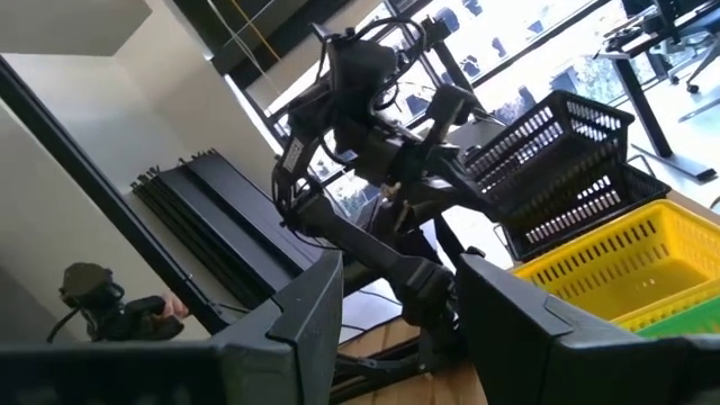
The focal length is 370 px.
1. In a left-to-right scan of the image, is the yellow basket seen at (646, 258) met after or before the midpoint?
After
2. To centre the green basket seen at (695, 321) in view, should the wrist camera pan right or left?
Right
